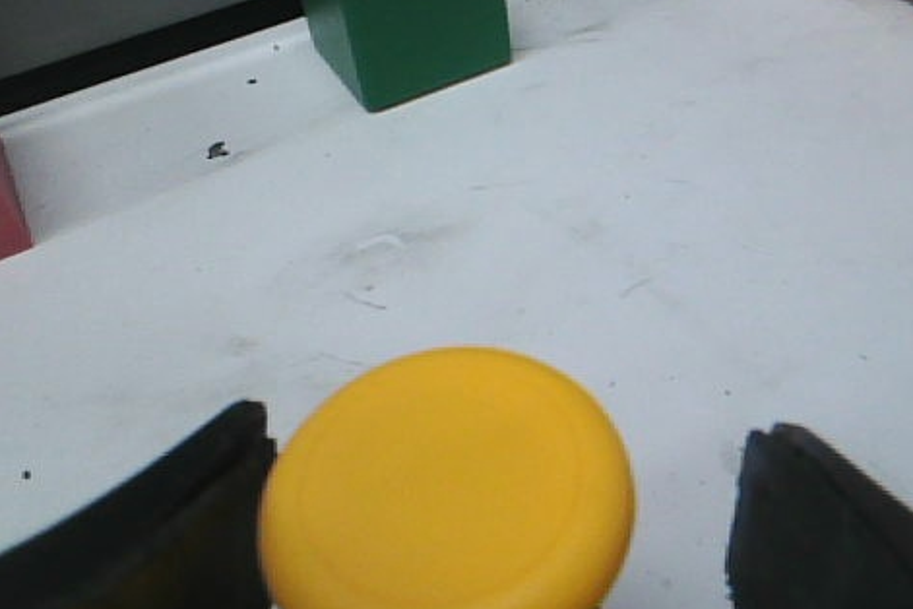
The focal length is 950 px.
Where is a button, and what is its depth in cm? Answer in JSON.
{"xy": [448, 516], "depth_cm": 9.2}
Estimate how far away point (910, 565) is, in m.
0.082
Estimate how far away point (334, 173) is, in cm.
26.1
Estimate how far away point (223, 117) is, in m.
0.284
